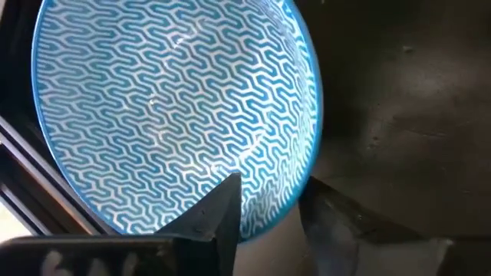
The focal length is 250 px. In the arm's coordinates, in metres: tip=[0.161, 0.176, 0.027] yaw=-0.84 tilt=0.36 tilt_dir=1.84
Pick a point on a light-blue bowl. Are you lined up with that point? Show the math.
Light-blue bowl: at (167, 133)
Spot straight below the gripper: (285, 161)
Error right in the image ≈ -0.058 m
Error up in the image ≈ 0.018 m
Image right, in the arm's axes = (cos(yaw), sin(yaw)) = (cos(-0.84), sin(-0.84)) = (0.667, -0.745)
Image up, in the arm's axes = (-sin(yaw), cos(yaw)) = (0.745, 0.667)
Move = error right * image right + error up * image up = -0.058 * (0.667, -0.745) + 0.018 * (0.745, 0.667) = (-0.025, 0.055) m
Goal = tip + move = (0.161, 0.176) + (-0.025, 0.055) = (0.136, 0.231) m
Distance to move = sqrt((-0.025)^2 + 0.055^2) = 0.060 m
Lined up (within 0.02 m)? 0.060 >= 0.02, so no
